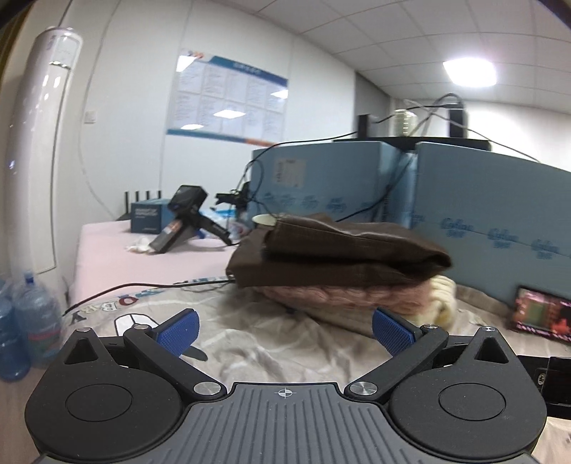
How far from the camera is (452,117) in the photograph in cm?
40.3

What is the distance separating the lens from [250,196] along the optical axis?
856mm

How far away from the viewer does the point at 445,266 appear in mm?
242

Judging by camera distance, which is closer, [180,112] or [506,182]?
[506,182]

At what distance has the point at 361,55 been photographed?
10.070 feet

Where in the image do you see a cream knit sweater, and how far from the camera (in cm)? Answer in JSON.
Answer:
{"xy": [443, 296], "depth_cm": 29.7}

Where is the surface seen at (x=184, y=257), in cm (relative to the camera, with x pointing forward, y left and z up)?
(56.7, 22.5, -2.1)

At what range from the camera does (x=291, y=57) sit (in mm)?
2727

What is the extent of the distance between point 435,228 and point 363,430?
430 mm

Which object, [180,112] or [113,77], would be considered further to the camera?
[180,112]

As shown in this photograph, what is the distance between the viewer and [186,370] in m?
0.068

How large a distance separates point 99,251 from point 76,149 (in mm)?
1710

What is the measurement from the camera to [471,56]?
2.154 m

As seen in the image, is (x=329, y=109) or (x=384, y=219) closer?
(x=384, y=219)

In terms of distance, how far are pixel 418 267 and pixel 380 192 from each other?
271 millimetres

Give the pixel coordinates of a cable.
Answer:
(131, 284)

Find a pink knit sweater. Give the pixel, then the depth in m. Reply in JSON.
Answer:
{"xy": [332, 294], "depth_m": 0.279}

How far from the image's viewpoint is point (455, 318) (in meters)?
0.306

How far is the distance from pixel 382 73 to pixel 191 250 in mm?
4358

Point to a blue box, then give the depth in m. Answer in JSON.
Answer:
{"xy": [145, 216], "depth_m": 0.750}

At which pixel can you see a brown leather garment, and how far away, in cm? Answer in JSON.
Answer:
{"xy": [339, 250], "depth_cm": 26.5}

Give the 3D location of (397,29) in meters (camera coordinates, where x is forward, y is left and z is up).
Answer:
(2.197, -1.295, 2.565)
